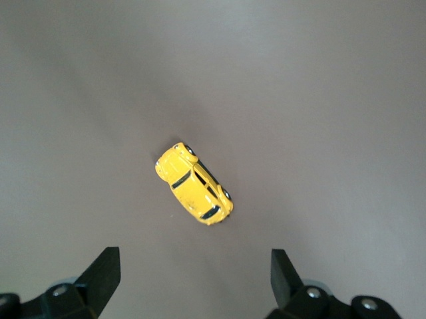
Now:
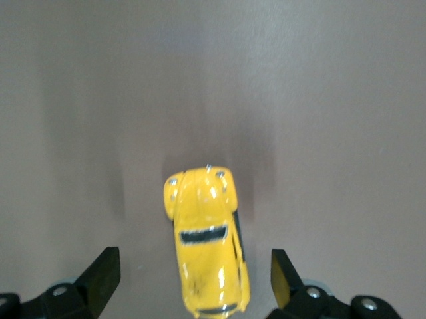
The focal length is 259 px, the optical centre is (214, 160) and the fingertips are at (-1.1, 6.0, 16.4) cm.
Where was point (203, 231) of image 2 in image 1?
[181, 178]
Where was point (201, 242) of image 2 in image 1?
[181, 183]
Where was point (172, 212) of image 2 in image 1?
[164, 177]
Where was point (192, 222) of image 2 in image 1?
[175, 177]
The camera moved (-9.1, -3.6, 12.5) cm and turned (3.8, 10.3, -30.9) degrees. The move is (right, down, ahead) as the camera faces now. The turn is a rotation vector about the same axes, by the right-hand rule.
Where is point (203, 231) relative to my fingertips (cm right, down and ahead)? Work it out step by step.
Same point in image 1: (181, 178)
Lens distortion: small
Without the rotation = (181, 178) rotated by (-3.8, -10.3, 30.9) degrees = (125, 163)
Disparity in x = 125 − 203 = -78 px
Pixels from centre = 125 − 214 = -89 px
Depth = (focal length × move right − pixels from centre × move ahead) ÷ disparity = (259 × (-9.1) − (-89) × 12.5) ÷ (-78) = (-2356.9 − (-1112.5)) ÷ (-78) = -1244.4 ÷ (-78) = 16.0 cm
Right of the camera = (x − centre x) × depth ÷ focal length = (203 − 214) × 16.0 ÷ 259 = -0.7 cm
Down from the camera = (y − centre y) × depth ÷ focal length = (231 − 160) × 16.0 ÷ 259 = 4.4 cm
Offset = (right, down, depth) − fingertips = (-0.7, 4.4, 16.0) − (-1.1, 6.0, 16.4) = (0.4, -1.6, -0.4) cm
Between the fingers? maybe
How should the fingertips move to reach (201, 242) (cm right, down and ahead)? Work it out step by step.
Same point in image 1: (181, 183)
Lens distortion: small
Without the rotation = (181, 183) rotated by (-3.8, -10.3, 30.9) degrees = (122, 167)
Disparity in x = 122 − 201 = -79 px
Pixels from centre = 122 − 214 = -92 px
Depth = (focal length × move right − pixels from centre × move ahead) ÷ disparity = (259 × (-9.1) − (-92) × 12.5) ÷ (-79) = (-2356.9 − (-1150)) ÷ (-79) = -1206.9 ÷ (-79) = 15.3 cm
Right of the camera = (x − centre x) × depth ÷ focal length = (201 − 214) × 15.3 ÷ 259 = -0.8 cm
Down from the camera = (y − centre y) × depth ÷ focal length = (242 − 160) × 15.3 ÷ 259 = 4.8 cm
Offset = (right, down, depth) − fingertips = (-0.8, 4.8, 15.3) − (-1.1, 6.0, 16.4) = (0.3, -1.2, -1.1) cm
Between the fingers? maybe
